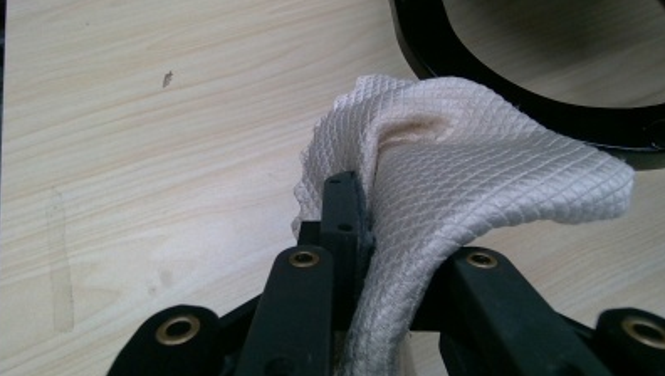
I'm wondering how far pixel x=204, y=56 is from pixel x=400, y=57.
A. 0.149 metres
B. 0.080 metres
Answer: A
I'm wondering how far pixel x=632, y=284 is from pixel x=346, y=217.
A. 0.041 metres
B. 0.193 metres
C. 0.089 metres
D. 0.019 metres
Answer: B
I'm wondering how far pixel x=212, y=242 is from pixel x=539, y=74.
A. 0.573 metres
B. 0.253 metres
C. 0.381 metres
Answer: B
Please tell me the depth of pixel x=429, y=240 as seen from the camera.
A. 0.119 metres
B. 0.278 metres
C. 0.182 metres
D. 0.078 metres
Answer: D
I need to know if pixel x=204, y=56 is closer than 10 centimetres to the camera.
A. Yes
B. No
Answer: B
